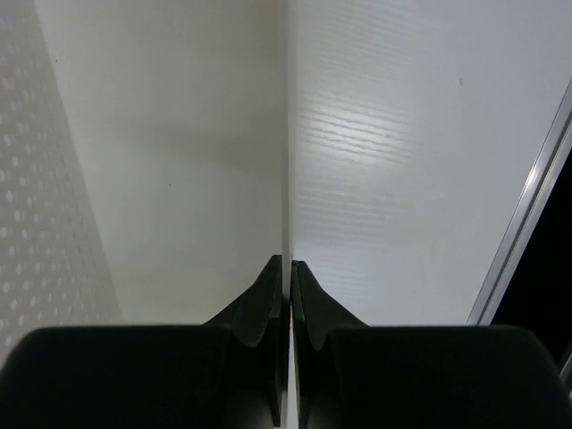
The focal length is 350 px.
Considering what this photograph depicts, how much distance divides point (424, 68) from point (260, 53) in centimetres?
9.5

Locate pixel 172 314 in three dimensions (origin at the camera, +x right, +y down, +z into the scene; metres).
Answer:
(-0.083, 0.066, 0.243)

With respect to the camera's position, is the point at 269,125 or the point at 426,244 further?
the point at 426,244

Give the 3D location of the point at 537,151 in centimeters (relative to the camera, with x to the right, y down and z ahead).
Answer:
(15.9, -4.4, 22.5)

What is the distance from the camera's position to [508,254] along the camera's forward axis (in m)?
0.25

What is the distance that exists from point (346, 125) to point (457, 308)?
0.17 m

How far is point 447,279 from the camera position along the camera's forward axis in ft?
0.84

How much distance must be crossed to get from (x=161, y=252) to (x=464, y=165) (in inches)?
7.99

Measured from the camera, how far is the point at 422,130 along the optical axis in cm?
21.6

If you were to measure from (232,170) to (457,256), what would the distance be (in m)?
0.17

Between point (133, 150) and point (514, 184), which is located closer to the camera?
point (133, 150)

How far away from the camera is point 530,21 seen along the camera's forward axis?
198 millimetres

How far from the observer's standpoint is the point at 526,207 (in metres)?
0.24

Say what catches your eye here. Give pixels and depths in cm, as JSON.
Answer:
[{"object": "metal rail", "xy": [528, 214], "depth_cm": 24.1}]

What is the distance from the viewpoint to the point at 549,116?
218mm

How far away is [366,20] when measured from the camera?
0.19m

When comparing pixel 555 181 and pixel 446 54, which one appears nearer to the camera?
pixel 446 54

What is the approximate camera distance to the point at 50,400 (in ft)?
0.10
